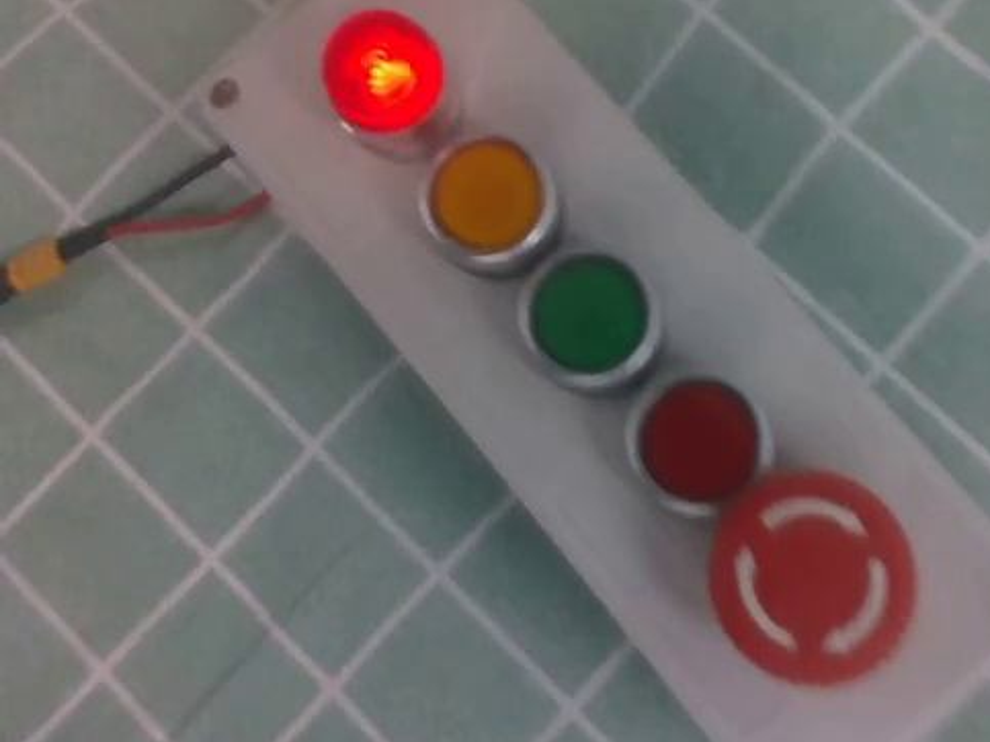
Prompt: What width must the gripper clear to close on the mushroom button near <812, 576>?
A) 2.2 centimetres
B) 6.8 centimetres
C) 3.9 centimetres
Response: C)

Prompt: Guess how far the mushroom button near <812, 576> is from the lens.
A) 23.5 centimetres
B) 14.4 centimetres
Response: A)

